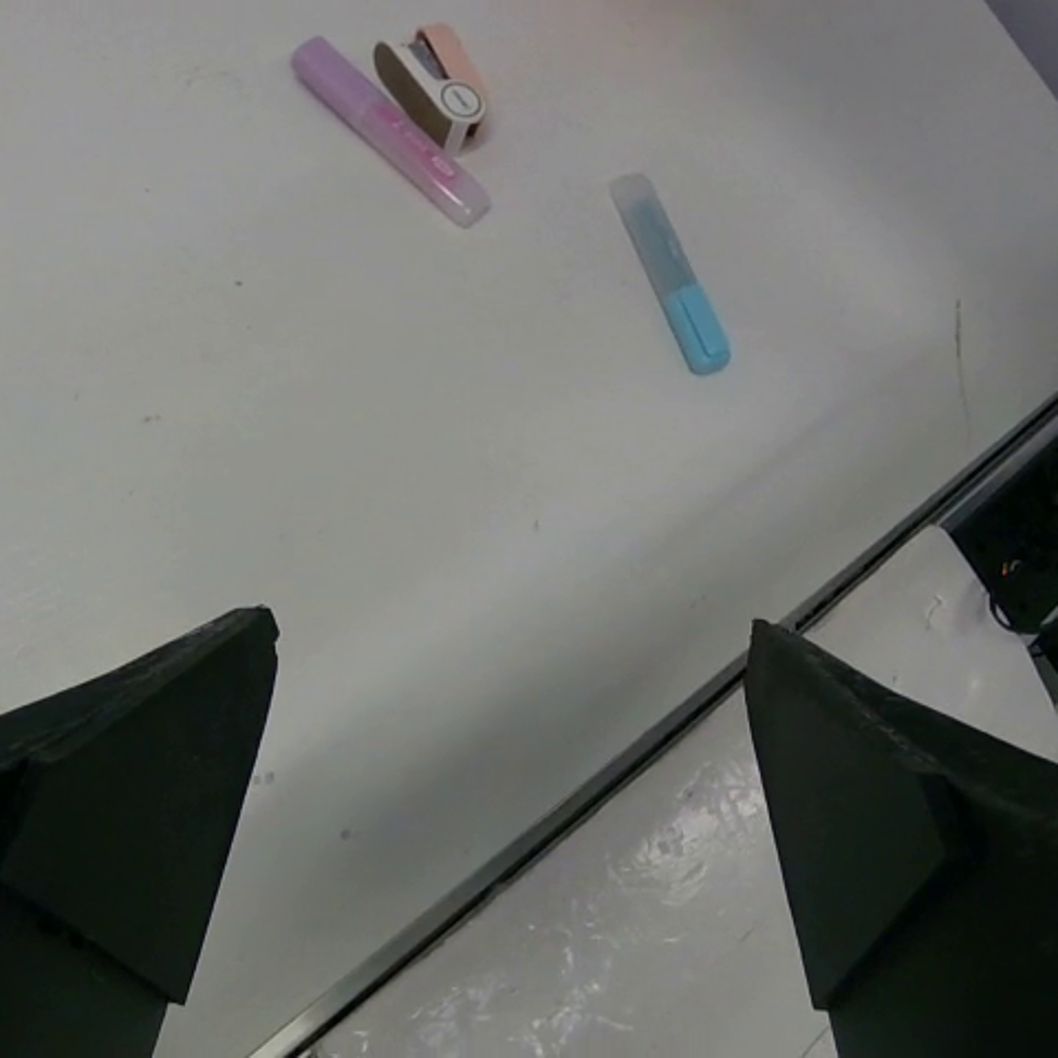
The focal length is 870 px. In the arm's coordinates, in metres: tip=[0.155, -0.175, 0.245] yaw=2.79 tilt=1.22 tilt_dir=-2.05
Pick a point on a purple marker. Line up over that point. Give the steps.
Purple marker: at (360, 104)
Going straight down, the gripper lands at: (344, 740)
Offset right in the image ~ -0.018 m
Offset up in the image ~ 0.305 m
Image right, in the arm's axes = (cos(yaw), sin(yaw)) = (cos(2.79), sin(2.79)) = (-0.939, 0.344)
Image up, in the arm's axes = (-sin(yaw), cos(yaw)) = (-0.344, -0.939)
Move = offset right * image right + offset up * image up = -0.018 * (-0.939, 0.344) + 0.305 * (-0.344, -0.939) = (-0.088, -0.293) m
Goal = tip + move = (0.155, -0.175) + (-0.088, -0.293) = (0.067, -0.468) m
Distance to move = sqrt((-0.088)**2 + (-0.293)**2) = 0.306 m
Already lined up (within 0.02 m)? 0.306 >= 0.02, so no
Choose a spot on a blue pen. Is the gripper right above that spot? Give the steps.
Blue pen: at (688, 314)
Going straight down, the gripper lands at: (344, 740)
Offset right in the image ~ 0.161 m
Offset up in the image ~ 0.225 m
Image right, in the arm's axes = (cos(yaw), sin(yaw)) = (cos(2.79), sin(2.79)) = (-0.939, 0.344)
Image up, in the arm's axes = (-sin(yaw), cos(yaw)) = (-0.344, -0.939)
Move = offset right * image right + offset up * image up = 0.161 * (-0.939, 0.344) + 0.225 * (-0.344, -0.939) = (-0.229, -0.156) m
Goal = tip + move = (0.155, -0.175) + (-0.229, -0.156) = (-0.074, -0.331) m
Distance to move = sqrt((-0.229)**2 + (-0.156)**2) = 0.277 m
Lined up (within 0.02 m)? 0.277 >= 0.02, so no
